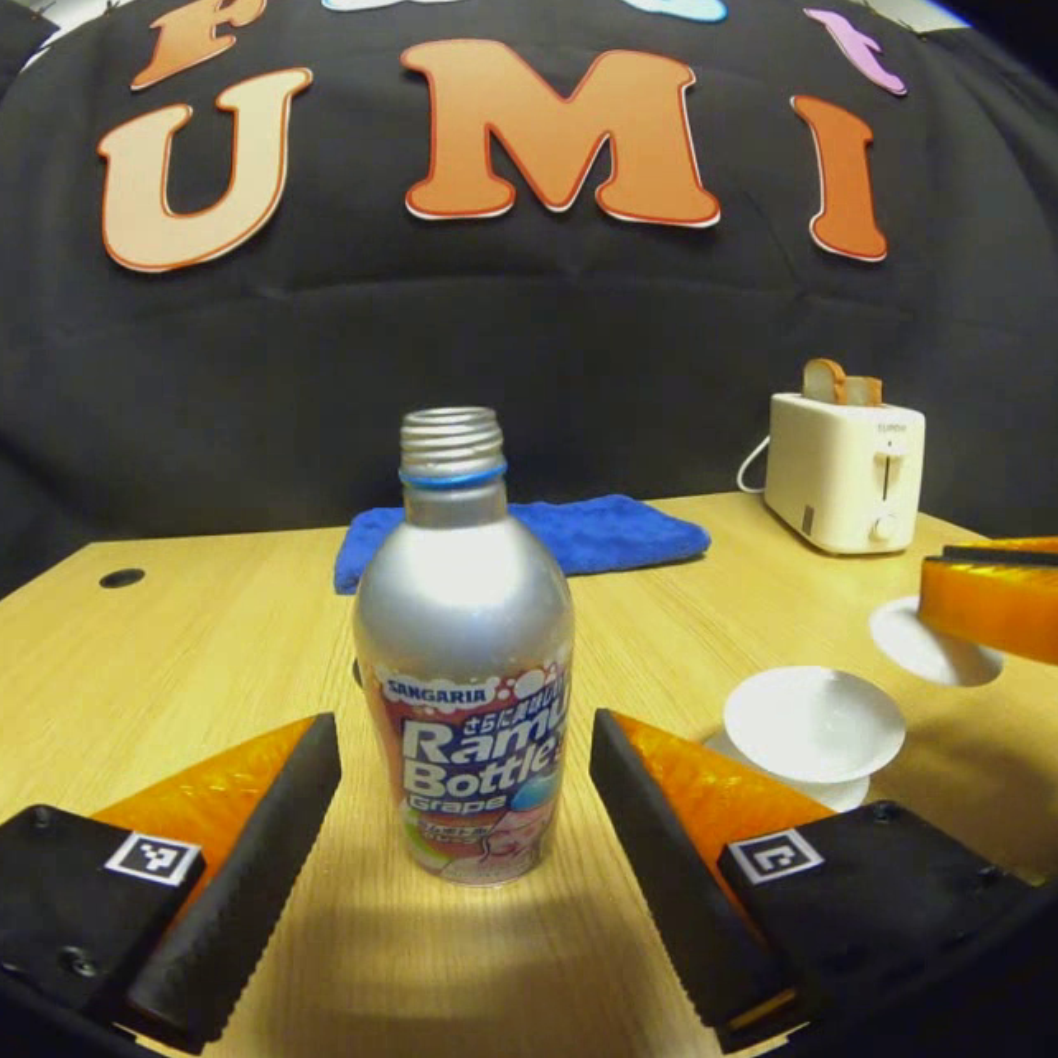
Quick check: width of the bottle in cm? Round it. 5 centimetres
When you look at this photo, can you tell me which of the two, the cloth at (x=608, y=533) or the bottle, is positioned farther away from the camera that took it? the cloth
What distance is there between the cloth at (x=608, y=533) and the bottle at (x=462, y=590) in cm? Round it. 38 centimetres
